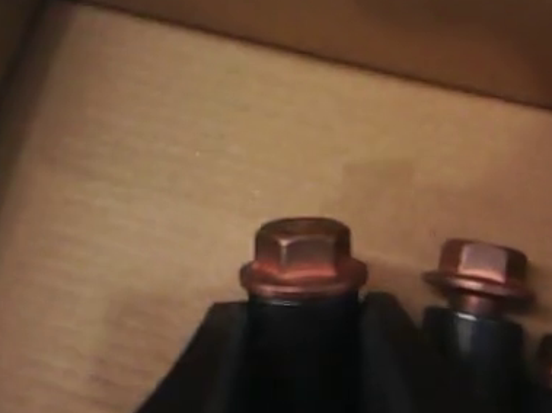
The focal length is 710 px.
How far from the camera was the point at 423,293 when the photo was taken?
0.492 feet

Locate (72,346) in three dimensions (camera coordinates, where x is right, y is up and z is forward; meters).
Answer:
(-0.043, -0.030, 0.156)

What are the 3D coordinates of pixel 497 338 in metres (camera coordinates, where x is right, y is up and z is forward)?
(0.041, -0.024, 0.132)

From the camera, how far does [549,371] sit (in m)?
0.131

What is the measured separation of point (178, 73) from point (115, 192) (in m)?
0.031

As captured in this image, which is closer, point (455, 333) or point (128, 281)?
point (455, 333)

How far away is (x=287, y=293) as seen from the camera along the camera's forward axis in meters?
0.105

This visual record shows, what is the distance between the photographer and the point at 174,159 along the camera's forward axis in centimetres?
16.2

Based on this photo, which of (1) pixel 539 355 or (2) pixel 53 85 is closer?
(1) pixel 539 355

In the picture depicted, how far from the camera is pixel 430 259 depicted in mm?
151

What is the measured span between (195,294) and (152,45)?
0.059 metres

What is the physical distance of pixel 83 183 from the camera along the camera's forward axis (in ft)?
0.534

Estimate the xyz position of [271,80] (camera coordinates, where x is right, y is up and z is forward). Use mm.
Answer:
(-1, 29, 163)

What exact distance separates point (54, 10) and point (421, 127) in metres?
0.090

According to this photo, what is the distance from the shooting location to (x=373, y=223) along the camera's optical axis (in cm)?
15.4

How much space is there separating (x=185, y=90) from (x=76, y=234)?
0.040m

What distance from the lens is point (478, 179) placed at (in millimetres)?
154

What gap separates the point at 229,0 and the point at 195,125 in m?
0.032

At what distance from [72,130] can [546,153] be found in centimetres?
10.6

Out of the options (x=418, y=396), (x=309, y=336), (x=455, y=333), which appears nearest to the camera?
(x=418, y=396)

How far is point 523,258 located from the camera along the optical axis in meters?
0.138

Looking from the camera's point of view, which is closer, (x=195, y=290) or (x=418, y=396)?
(x=418, y=396)

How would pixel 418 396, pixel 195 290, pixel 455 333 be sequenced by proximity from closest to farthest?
pixel 418 396 → pixel 455 333 → pixel 195 290
